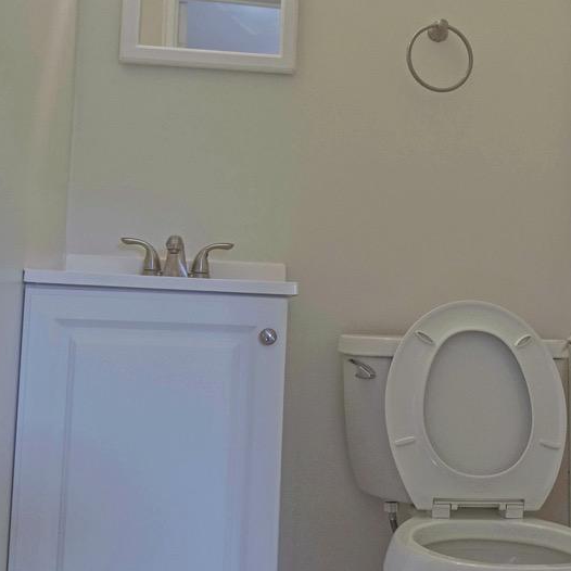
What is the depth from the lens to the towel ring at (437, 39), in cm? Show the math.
Opposite edges: (441, 18), (441, 96)
Actual span parallel to the image plane ≈ 17.8 cm
Span in pixels = 96 − 18 = 78 px
Focal length ≈ 930 px
Depth = focal length × actual span ÷ span in pixels = 930 × 17.8 ÷ 78 = 212.2 cm
